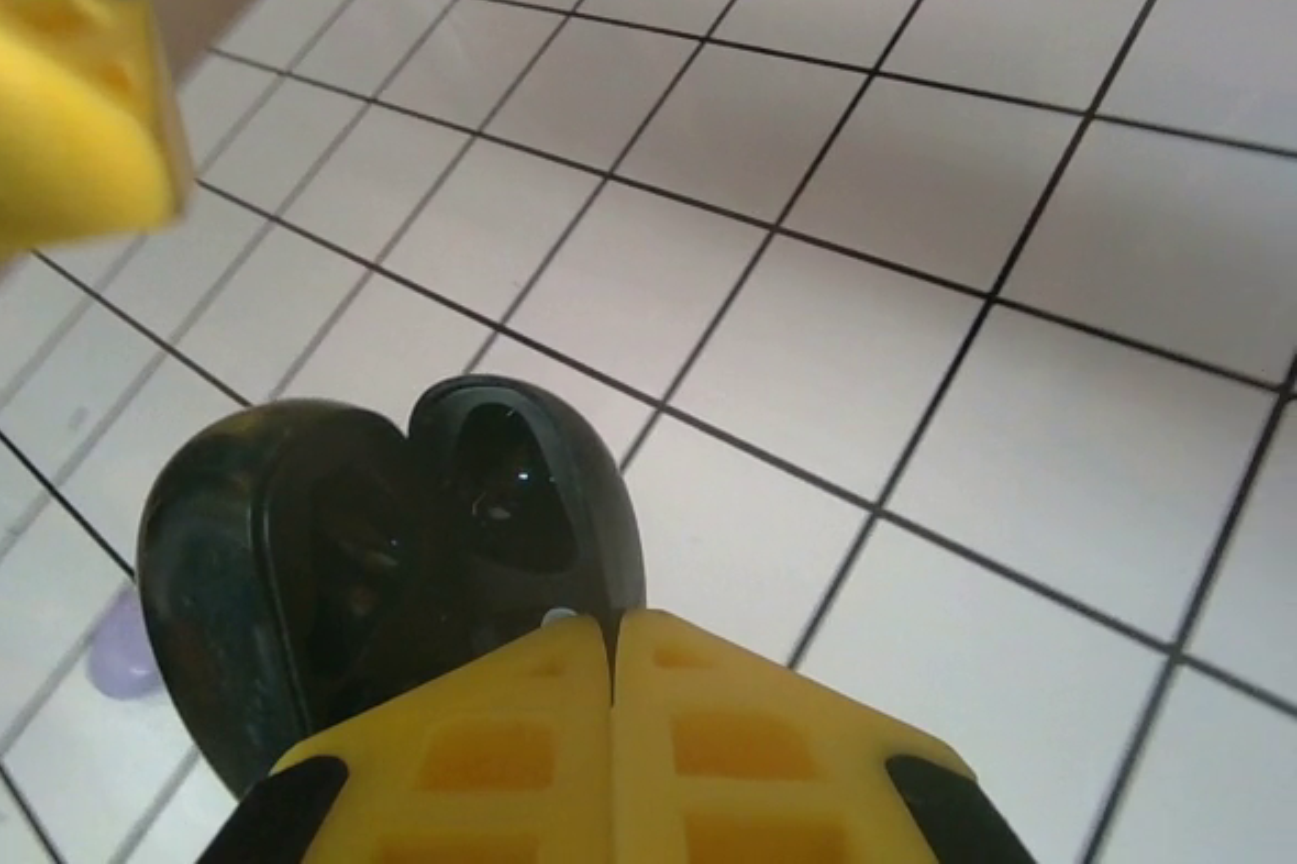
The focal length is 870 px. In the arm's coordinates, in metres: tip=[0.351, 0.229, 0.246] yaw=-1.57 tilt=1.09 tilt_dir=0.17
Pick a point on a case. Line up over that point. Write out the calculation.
Case: at (363, 568)
Going straight down, the gripper lands at: (850, 842)
Offset right in the picture ≈ -0.019 m
Offset up in the picture ≈ 0.007 m
Picture right, in the arm's axes = (cos(yaw), sin(yaw)) = (cos(-1.57), sin(-1.57)) = (0.001, -1.000)
Picture up, in the arm's axes = (-sin(yaw), cos(yaw)) = (1.000, 0.001)
Move = offset right · picture right + offset up · picture up = -0.019 · (0.001, -1.000) + 0.007 · (1.000, 0.001) = (0.007, 0.019) m
Goal = tip + move = (0.351, 0.229) + (0.007, 0.019) = (0.358, 0.248) m
Distance to move = √(0.007² + 0.019²) = 0.02025 m
Lined up to begin with (within 0.02 m)? 0.02025 ≥ 0.02, so no
